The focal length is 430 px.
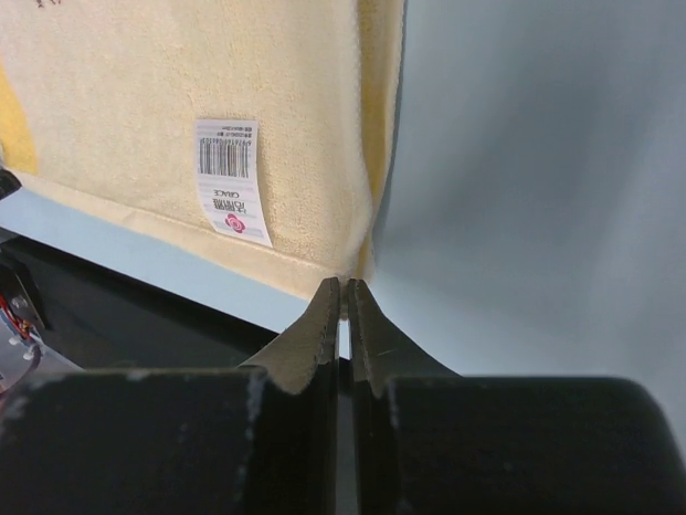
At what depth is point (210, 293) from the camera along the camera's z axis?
9.06 inches

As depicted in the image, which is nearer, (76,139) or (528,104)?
(528,104)

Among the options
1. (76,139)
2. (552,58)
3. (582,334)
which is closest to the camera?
(552,58)

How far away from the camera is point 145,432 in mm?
34

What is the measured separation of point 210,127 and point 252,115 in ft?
0.076

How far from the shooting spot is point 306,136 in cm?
15.6

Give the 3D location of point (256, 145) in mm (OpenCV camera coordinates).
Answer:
(-35, -44, 167)

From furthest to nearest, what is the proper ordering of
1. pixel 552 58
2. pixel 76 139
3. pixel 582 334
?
pixel 76 139
pixel 582 334
pixel 552 58

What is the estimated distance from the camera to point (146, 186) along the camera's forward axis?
213mm

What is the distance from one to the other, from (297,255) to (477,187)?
8.3cm

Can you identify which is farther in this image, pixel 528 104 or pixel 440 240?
pixel 440 240

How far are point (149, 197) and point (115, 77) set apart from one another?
5.6 cm

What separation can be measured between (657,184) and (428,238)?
6.5 cm

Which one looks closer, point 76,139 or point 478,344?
point 478,344

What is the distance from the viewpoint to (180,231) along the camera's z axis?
0.711 feet

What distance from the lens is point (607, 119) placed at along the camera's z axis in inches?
4.12

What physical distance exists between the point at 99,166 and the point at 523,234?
0.213m

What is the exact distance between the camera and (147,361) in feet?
0.937

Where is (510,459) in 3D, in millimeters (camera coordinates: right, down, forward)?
(13, 15, 32)

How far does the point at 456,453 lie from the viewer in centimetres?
3.3

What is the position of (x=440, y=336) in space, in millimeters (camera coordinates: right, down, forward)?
(35, 29, 158)

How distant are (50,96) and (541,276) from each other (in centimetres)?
25.1

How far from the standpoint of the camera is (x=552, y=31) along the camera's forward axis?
0.103 metres
